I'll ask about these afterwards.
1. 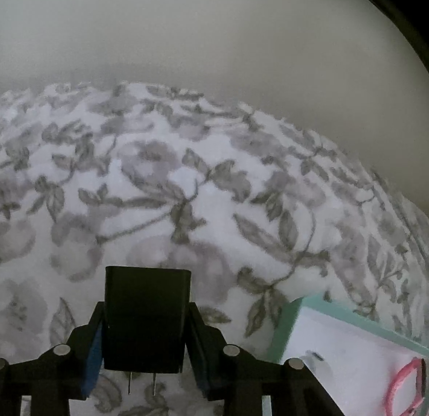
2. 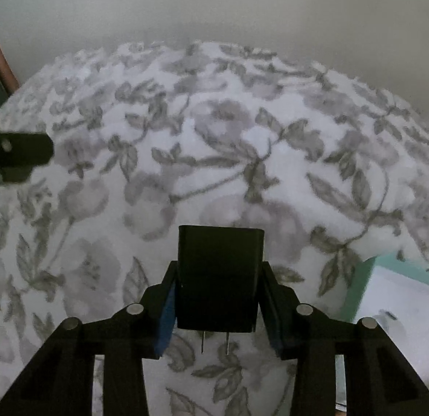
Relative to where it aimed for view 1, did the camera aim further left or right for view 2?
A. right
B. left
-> B
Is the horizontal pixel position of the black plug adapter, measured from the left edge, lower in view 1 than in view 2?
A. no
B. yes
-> B
